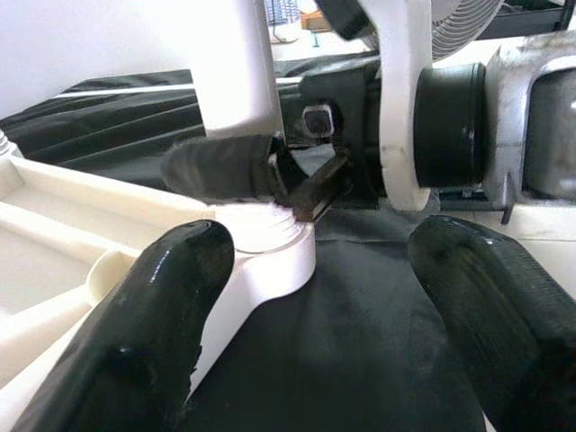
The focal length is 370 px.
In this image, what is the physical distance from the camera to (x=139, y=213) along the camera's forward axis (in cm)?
26.7

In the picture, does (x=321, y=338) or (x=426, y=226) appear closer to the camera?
(x=426, y=226)

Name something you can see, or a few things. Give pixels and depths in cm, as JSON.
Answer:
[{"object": "white corner socket", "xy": [270, 251], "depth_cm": 19.6}]

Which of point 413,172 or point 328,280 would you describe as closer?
point 413,172

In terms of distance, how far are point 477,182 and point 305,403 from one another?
12.2cm

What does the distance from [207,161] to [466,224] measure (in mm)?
92

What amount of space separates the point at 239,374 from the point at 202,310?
4.68 inches

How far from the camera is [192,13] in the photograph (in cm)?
14.0

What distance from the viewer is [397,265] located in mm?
227

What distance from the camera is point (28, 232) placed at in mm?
267

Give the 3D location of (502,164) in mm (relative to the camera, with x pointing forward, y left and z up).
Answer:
(109, -62, 15)

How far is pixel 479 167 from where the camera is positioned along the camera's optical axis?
0.380 feet

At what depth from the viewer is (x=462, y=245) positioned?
0.077m

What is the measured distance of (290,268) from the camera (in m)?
0.207

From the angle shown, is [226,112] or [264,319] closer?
[226,112]

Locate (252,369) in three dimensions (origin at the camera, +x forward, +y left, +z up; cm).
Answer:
(18.6, 2.0, -7.8)

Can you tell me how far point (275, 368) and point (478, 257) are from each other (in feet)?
0.458

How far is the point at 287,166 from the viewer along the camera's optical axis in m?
0.125
